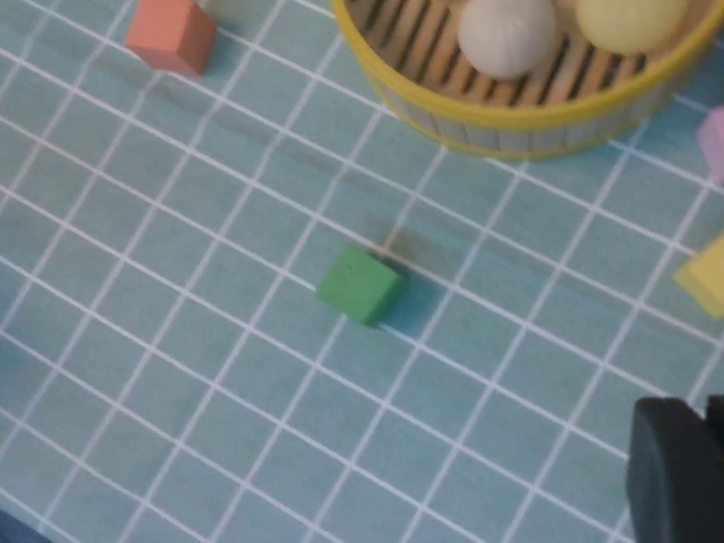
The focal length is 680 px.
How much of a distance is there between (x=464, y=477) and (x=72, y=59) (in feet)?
1.252

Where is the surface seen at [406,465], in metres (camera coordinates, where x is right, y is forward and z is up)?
(0.026, 0.389, -0.111)

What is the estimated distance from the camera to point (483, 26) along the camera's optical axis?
35.2cm

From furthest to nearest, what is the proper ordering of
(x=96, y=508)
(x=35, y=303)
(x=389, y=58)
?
(x=35, y=303) > (x=96, y=508) > (x=389, y=58)

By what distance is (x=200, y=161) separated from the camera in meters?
0.454

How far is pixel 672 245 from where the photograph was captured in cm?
37.2

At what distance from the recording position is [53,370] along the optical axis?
455 millimetres

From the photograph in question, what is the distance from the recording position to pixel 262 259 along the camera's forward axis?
0.432m

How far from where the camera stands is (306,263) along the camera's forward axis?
0.424 metres

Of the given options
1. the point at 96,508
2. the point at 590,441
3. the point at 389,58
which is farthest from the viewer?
the point at 96,508

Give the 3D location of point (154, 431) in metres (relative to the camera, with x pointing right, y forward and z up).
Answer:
(-0.126, 0.430, -0.098)

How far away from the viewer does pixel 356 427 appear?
0.399m

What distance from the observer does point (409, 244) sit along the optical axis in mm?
410

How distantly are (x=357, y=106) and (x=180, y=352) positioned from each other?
18.9 cm

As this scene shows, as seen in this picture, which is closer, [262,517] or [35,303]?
[262,517]

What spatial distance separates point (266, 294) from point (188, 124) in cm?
12.8

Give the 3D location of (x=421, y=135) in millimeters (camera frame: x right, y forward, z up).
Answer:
(37, 418, 83)

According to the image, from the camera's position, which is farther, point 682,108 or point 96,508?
point 96,508

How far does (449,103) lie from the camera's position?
0.350 metres

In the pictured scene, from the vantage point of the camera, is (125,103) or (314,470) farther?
(125,103)

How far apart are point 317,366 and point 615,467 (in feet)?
0.585

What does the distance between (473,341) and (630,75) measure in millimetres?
170

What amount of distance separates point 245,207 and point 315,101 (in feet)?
0.265
